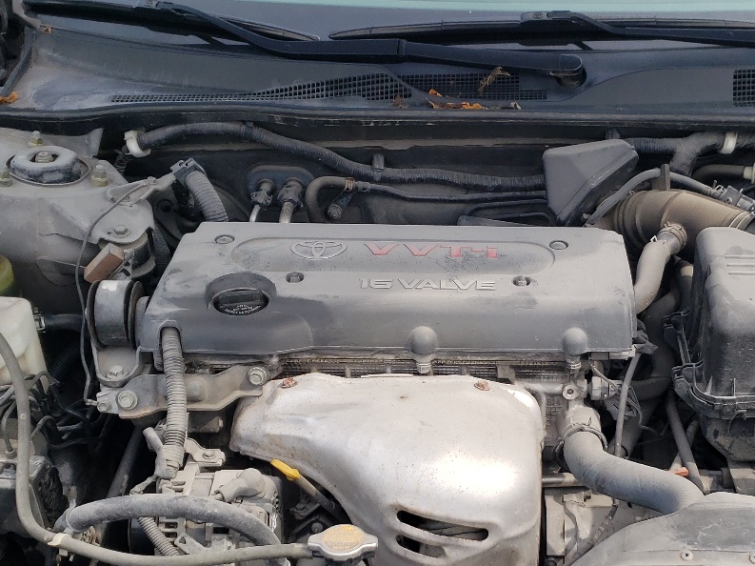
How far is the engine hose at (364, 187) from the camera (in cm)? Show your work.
Endpoints: (303, 195), (539, 195)
Actual size ~ 30.0 cm
Size in the image = 539 - 303 = 236 px
Focal length ~ 1140 px
Distance = focal length * actual size / size in the image = 1140 * 30.0 / 236 = 144.9 cm
